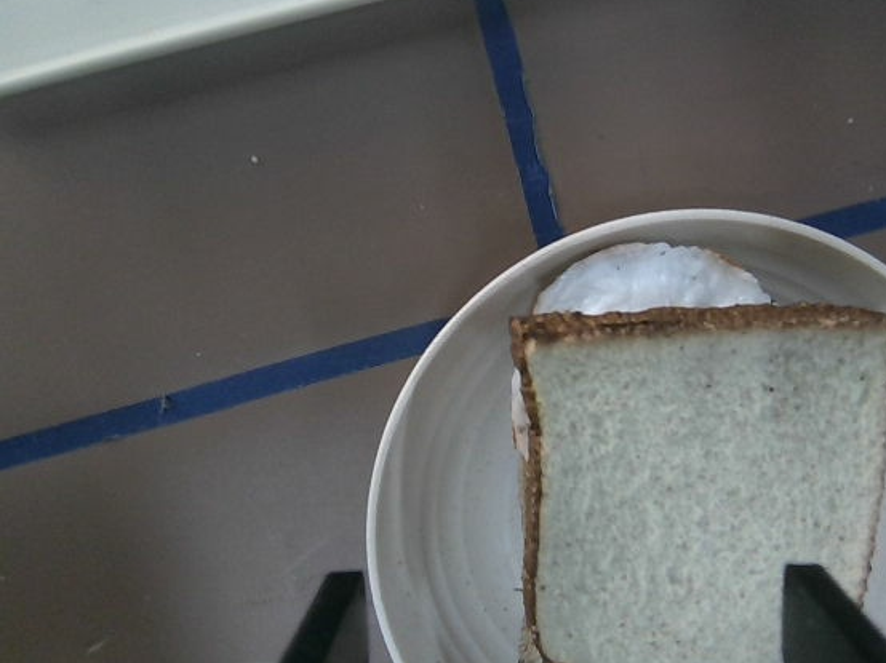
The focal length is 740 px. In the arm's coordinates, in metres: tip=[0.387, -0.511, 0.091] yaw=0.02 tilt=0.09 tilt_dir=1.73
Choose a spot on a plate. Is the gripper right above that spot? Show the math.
Plate: at (442, 521)
Where the gripper would land: (560, 526)
Error right in the picture ≈ -0.037 m
Error up in the picture ≈ -0.008 m
Picture right, in the arm's axes = (cos(yaw), sin(yaw)) = (cos(0.02), sin(0.02)) = (1.000, 0.020)
Picture up, in the arm's axes = (-sin(yaw), cos(yaw)) = (-0.020, 1.000)
Move = error right × picture right + error up × picture up = -0.037 × (1.000, 0.020) + (-0.008) × (-0.020, 1.000) = (-0.037, -0.009) m
Goal = tip + move = (0.387, -0.511) + (-0.037, -0.009) = (0.350, -0.520) m
Length of the move = √((-0.037)² + (-0.009)²) = 0.038 m
Lined up (within 0.02 m)? 0.038 ≥ 0.02, so no
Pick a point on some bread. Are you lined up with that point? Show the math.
Bread: at (709, 440)
Where the gripper would land: (560, 526)
Error right in the picture ≈ 0.040 m
Error up in the picture ≈ 0.024 m
Picture right, in the arm's axes = (cos(yaw), sin(yaw)) = (cos(0.02), sin(0.02)) = (1.000, 0.020)
Picture up, in the arm's axes = (-sin(yaw), cos(yaw)) = (-0.020, 1.000)
Move = error right × picture right + error up × picture up = 0.040 × (1.000, 0.020) + 0.024 × (-0.020, 1.000) = (0.040, 0.025) m
Goal = tip + move = (0.387, -0.511) + (0.040, 0.025) = (0.427, -0.486) m
Length of the move = √(0.040² + 0.025²) = 0.047 m
Lined up (within 0.02 m)? 0.047 ≥ 0.02, so no
